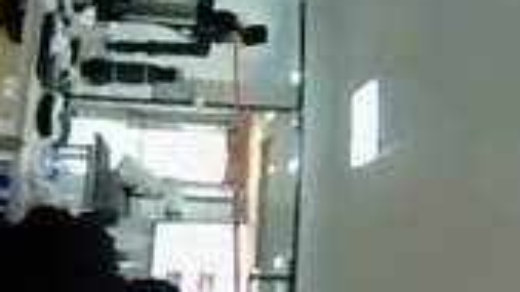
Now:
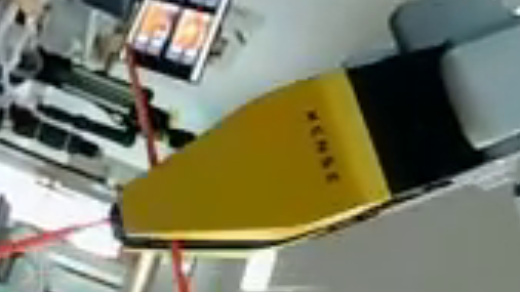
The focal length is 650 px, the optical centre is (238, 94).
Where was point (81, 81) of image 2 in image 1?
[141, 7]
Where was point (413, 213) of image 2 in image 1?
[495, 30]
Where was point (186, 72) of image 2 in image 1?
out of view
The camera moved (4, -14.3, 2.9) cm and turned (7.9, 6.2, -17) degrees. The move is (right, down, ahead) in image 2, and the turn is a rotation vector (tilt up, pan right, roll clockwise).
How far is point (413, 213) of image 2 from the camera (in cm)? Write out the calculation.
Same point in image 1: (495, 30)
Lens distortion: too large to triangulate
Estimated depth: about 298.2 cm
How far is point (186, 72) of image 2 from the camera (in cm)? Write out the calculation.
Same point in image 1: out of view, so can't triangulate
Estimated depth: about 259.7 cm
